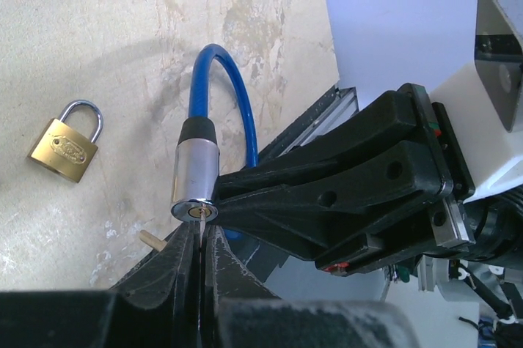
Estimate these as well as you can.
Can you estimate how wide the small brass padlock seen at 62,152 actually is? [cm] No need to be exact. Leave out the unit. 4
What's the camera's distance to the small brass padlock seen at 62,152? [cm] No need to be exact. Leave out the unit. 21
